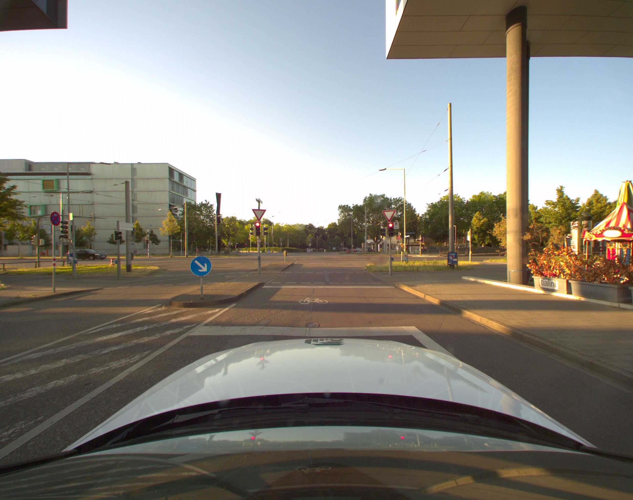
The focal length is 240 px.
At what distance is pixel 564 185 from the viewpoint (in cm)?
2244

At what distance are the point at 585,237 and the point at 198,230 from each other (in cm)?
6609

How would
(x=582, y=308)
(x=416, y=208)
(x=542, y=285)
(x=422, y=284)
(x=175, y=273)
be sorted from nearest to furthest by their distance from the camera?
(x=582, y=308) → (x=542, y=285) → (x=422, y=284) → (x=175, y=273) → (x=416, y=208)

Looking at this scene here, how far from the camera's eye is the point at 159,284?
464 inches

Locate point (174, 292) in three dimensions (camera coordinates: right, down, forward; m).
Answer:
(-5.57, 1.67, 9.04)

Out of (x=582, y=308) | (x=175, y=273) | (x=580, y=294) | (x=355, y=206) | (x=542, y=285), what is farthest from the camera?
(x=355, y=206)

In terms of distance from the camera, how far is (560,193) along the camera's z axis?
22.6 metres

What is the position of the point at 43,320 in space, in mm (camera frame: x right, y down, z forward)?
(-6575, 1694, 5619)

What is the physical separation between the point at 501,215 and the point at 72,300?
1708cm

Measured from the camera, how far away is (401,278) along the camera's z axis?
1260 centimetres

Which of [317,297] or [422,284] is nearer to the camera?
[317,297]

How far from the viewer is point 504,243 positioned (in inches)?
414

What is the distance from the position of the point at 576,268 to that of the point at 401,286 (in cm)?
510

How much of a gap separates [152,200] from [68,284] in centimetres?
6840

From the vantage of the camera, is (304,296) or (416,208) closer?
(304,296)

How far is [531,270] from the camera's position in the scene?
24.8ft

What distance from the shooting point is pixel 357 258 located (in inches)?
1275

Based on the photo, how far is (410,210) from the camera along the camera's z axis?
193ft

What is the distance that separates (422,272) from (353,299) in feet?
32.0

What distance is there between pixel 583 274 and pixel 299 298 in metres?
7.82

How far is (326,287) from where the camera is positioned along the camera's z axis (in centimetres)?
968

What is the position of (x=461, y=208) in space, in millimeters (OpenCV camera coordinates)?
(37328, -10483, 62900)

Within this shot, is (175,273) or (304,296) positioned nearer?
(304,296)
